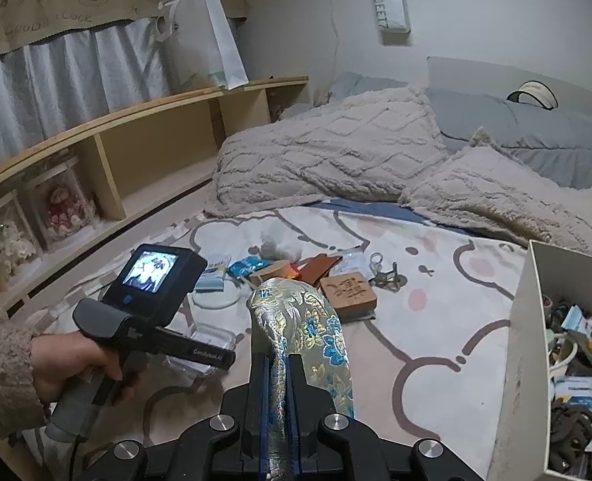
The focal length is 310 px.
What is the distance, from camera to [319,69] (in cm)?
128.0

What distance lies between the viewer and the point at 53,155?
56.0cm

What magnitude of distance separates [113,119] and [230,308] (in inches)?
23.21

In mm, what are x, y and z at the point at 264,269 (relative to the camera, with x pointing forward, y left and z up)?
(484, 50, -45)

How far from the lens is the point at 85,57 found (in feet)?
2.37

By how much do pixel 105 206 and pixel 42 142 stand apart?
27.7cm

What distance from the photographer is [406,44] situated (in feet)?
3.35

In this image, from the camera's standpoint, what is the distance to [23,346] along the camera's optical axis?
0.507ft

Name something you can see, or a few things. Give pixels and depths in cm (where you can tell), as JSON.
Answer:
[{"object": "brocade pouch", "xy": [303, 340], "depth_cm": 13.7}, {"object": "white box", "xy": [532, 365], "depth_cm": 18.6}, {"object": "curtain valance", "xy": [40, 17]}]

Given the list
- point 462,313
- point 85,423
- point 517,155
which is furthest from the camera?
point 517,155

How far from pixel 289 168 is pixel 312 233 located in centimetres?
20.7

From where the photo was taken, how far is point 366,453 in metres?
0.06

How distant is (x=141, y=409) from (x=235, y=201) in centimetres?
51.3

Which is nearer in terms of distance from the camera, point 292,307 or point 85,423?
point 292,307

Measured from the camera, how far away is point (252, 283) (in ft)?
1.52

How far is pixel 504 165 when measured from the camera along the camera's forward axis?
628 mm

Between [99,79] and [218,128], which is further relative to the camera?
[218,128]

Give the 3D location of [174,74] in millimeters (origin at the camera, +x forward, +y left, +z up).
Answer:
(998, 448, 662)
